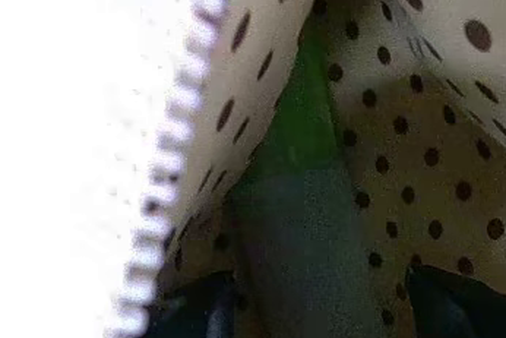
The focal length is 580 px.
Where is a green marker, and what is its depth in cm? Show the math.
Pixel: (313, 315)
Edge pixels: (253, 297), (367, 272)
Size in the image = √((367 - 253)² + (297 - 272)²) = 117 px
Actual size ≈ 2.2 cm
Depth = focal length × actual size / size in the image = 580 × 2.2 / 117 = 10.9 cm
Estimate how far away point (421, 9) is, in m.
0.08
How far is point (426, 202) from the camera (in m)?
0.11
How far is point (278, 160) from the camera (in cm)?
10.5
